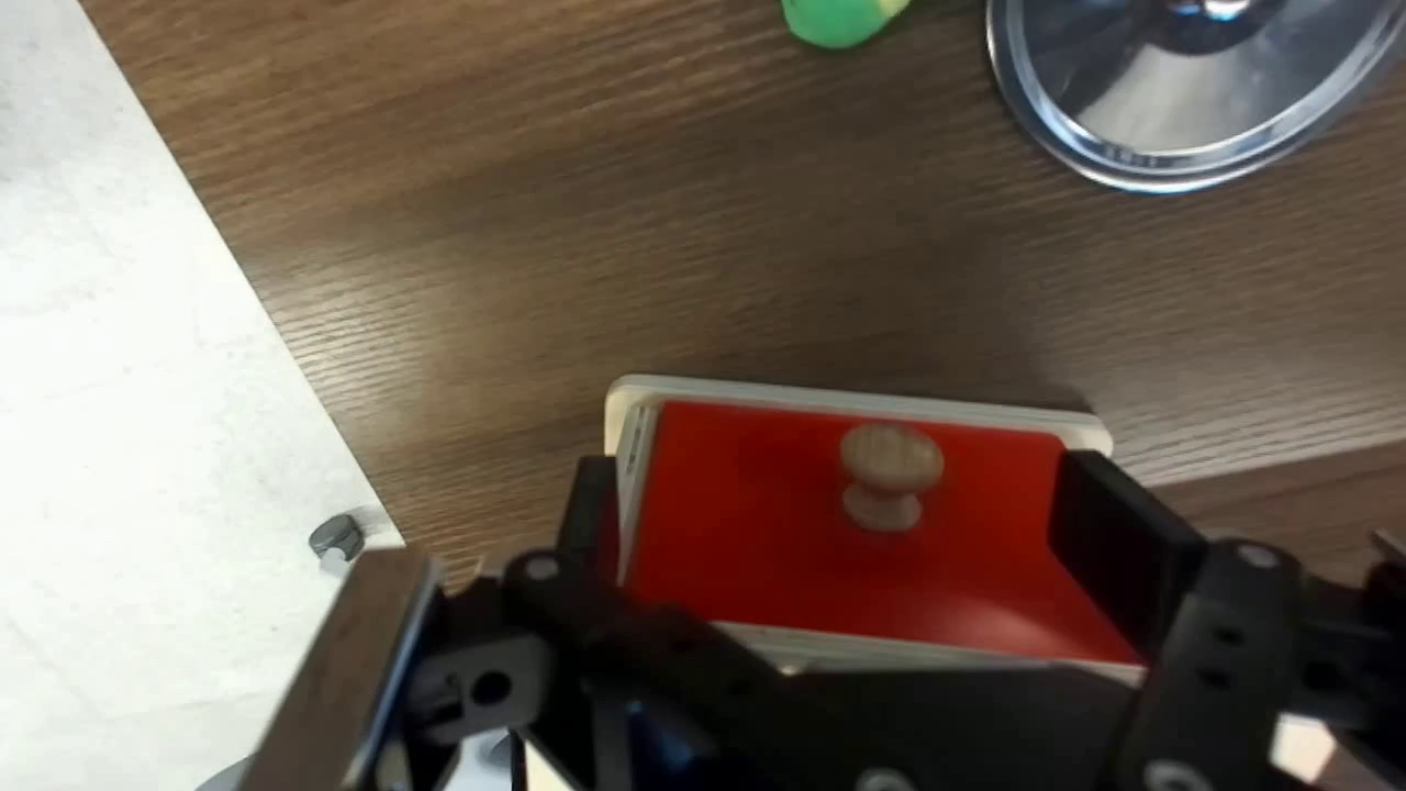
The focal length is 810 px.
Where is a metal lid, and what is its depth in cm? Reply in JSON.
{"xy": [1186, 95], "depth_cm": 19.1}
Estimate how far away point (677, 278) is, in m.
0.231
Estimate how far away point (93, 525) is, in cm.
123.3
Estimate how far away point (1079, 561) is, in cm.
15.2
